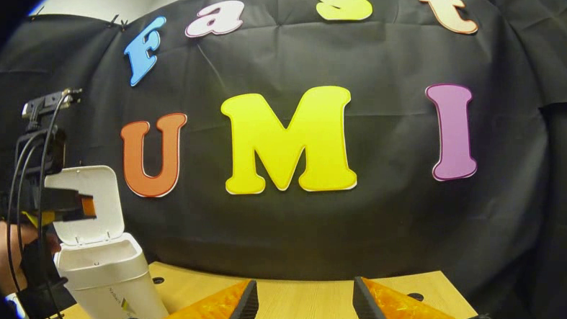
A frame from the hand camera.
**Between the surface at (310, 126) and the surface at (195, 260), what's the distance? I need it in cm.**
64.4 cm

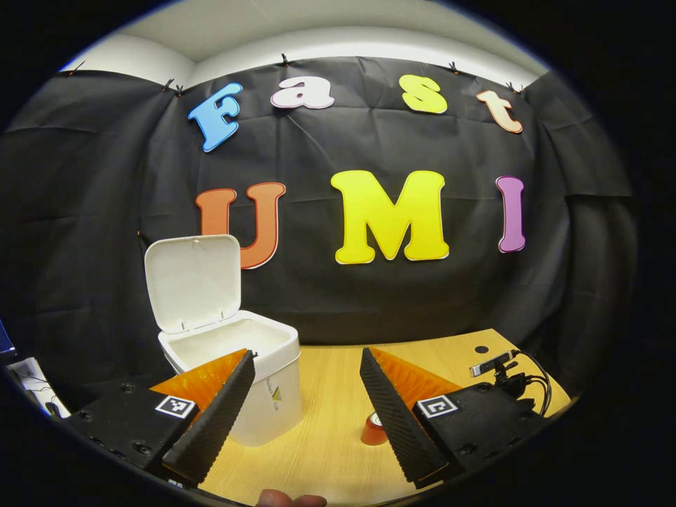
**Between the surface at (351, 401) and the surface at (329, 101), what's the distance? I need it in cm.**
99.9 cm

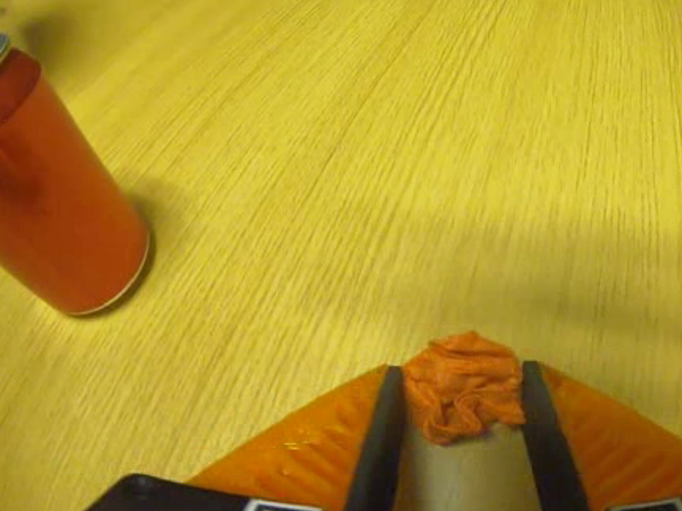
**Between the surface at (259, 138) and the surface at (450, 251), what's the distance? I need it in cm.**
11.9 cm

